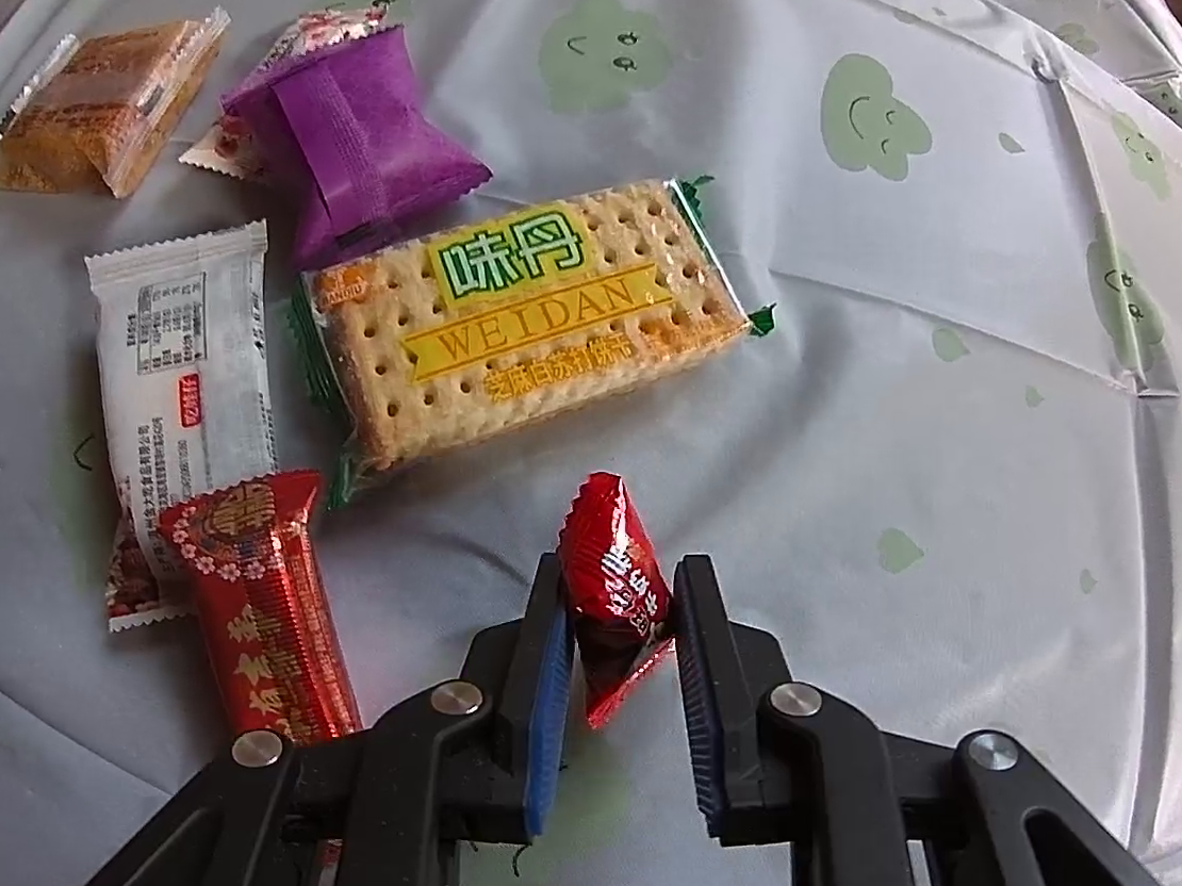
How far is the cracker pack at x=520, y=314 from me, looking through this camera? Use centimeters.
Approx. 13.7 cm.
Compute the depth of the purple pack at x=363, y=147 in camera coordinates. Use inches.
Approx. 5.5 in.
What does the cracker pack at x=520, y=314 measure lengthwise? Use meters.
Approx. 0.097 m.
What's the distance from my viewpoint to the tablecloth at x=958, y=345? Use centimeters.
Approx. 17.6 cm.
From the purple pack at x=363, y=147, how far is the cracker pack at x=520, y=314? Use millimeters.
Approx. 59 mm.
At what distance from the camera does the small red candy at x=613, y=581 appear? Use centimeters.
Approx. 10.7 cm.
